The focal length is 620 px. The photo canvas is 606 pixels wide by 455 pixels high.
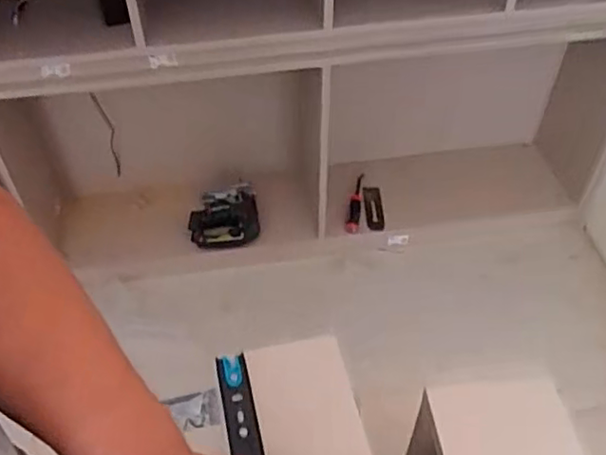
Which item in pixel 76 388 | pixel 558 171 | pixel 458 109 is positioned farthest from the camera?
pixel 558 171

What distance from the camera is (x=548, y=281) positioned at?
1826mm

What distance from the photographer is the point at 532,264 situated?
1821 mm

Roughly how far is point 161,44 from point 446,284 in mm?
1050

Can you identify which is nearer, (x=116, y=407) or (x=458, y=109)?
(x=116, y=407)

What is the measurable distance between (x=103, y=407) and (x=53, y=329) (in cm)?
5.9

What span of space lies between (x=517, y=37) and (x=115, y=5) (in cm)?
89.0

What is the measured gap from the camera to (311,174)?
176.1 centimetres

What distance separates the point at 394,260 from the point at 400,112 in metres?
0.44

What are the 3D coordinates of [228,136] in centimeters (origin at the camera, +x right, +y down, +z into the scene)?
(-21.6, -26.0, 177.4)

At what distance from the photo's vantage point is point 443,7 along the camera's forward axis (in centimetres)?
133.1

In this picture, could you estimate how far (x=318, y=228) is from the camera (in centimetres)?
180.5

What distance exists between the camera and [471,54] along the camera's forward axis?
4.626 ft

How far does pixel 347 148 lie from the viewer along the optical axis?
6.362ft

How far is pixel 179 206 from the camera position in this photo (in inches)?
71.86

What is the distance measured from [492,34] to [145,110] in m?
0.95

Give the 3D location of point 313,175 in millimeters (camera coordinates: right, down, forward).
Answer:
(28, -147, 1760)

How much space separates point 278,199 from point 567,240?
85.0cm

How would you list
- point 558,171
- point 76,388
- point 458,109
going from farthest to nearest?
point 558,171 > point 458,109 > point 76,388

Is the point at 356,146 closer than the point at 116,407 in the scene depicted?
No

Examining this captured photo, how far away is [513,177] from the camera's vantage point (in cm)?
191.3

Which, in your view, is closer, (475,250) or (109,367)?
(109,367)

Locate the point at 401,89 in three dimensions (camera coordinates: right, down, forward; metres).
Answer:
(0.242, -0.343, 1.572)
